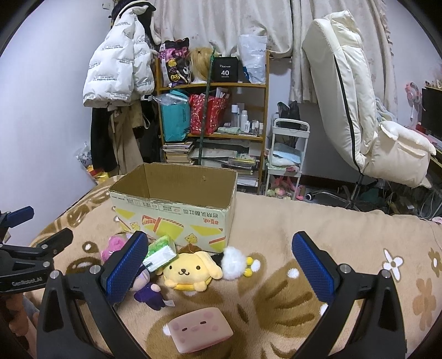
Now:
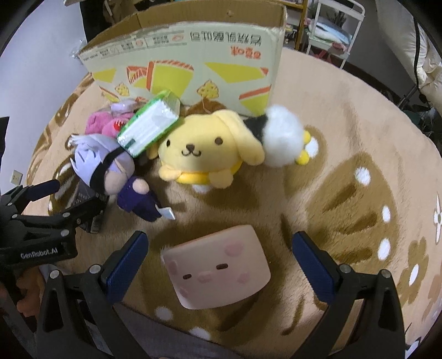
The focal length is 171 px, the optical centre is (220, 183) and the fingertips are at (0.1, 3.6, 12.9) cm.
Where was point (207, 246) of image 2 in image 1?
[194, 314]
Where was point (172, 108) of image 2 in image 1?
[173, 249]
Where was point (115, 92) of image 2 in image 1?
[129, 225]
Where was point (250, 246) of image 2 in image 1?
[217, 315]
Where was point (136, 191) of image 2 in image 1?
[153, 289]
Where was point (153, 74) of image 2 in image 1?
[159, 224]
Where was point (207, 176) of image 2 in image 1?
[192, 285]
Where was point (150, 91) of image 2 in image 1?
[155, 232]
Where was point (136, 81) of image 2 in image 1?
[147, 224]
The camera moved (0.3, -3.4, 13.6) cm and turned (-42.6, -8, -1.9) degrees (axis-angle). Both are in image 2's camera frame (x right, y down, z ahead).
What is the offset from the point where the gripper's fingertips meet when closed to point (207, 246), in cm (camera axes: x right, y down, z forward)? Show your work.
Match in image 1: (194, 314)
Lens distortion: too large to triangulate
Estimated depth ≈ 10.8 cm
Right of the camera ≈ -0.8 cm
Down from the camera ≈ 4.2 cm
Offset = (right, down, depth) - fingertips = (-0.8, 4.2, 10.8) - (0.1, 3.6, 12.9) = (-0.9, 0.6, -2.1) cm
Between the fingers? yes
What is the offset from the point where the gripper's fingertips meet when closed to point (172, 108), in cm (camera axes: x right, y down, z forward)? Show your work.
Match in image 1: (173, 249)
Lens distortion: noticeable, but triangulation still works here
With the camera's turn undone = (173, 249) rotated by (42.6, 8, 1.9) degrees = (199, 114)
Parallax in x = 199 - 172 = 27 px
Pixels from centre = 199 - 220 = -21 px
Depth = (focal length · move right - pixels from centre · move ahead) / parallax = (171 · 0.3 - (-21) · 13.6) / 27 = (51.3 - (-285.6)) / 27 = 336.9 / 27 = 12.5 cm
Right of the camera ≈ -3.9 cm
Down from the camera ≈ -6.1 cm
Offset = (right, down, depth) - fingertips = (-3.9, -6.1, 12.5) - (0.1, 3.6, 12.9) = (-4.0, -9.7, -0.4) cm
Between the fingers? no
